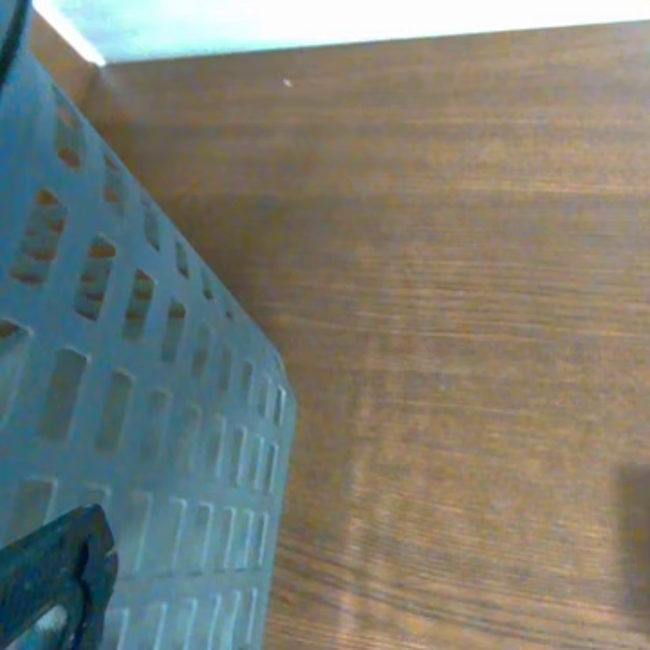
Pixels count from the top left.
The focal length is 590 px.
Tell the distance of the fingers tips to the grey perforated basket at (76, 387).
about 11.7 centimeters
